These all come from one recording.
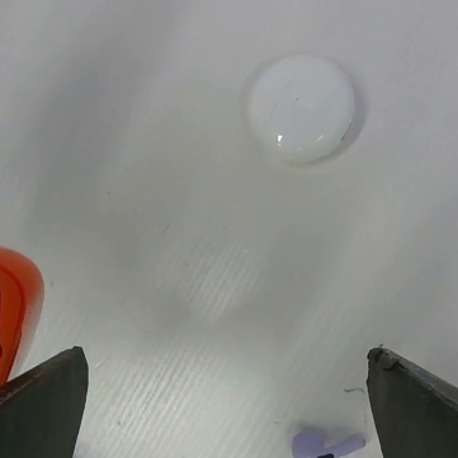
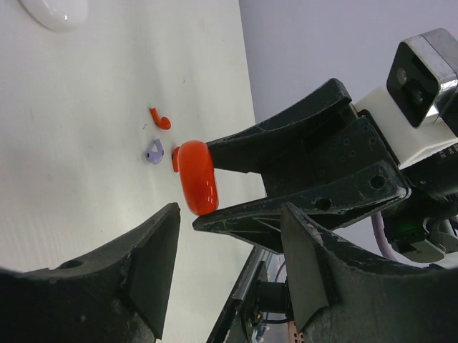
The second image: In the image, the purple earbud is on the left.
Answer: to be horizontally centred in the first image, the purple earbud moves left.
